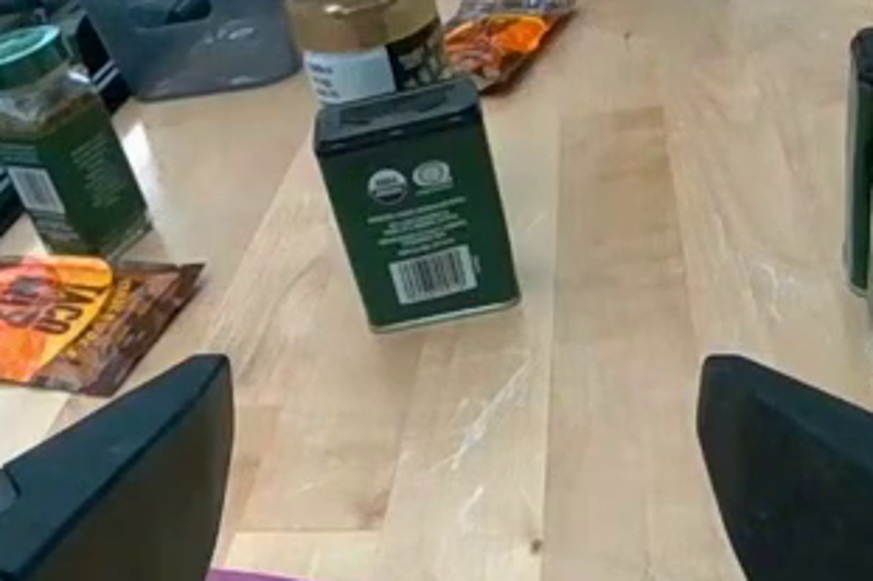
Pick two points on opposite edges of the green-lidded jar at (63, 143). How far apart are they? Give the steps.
Physical span ~ 4.9 cm
Opposite edges: (10, 170), (108, 121)
Apparent span = sqrt((108 - 10)**2 + (170 - 121)**2) = 110 px
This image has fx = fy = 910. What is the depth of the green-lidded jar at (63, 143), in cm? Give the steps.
Depth = focal length * physical span / apparent span = 910 * 4.9 / 110 = 40.5 cm
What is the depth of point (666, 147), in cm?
40.7
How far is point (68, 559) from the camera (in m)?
0.06
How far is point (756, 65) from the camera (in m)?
0.45
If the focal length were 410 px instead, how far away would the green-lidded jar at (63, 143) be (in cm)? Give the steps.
Depth = focal length * physical span / apparent span = 410 * 4.9 / 110 = 18.3 cm
